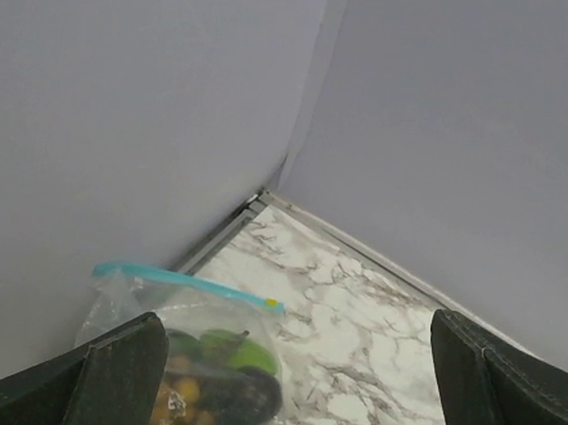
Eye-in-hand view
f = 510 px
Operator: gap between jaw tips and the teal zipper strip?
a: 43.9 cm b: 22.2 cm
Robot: a
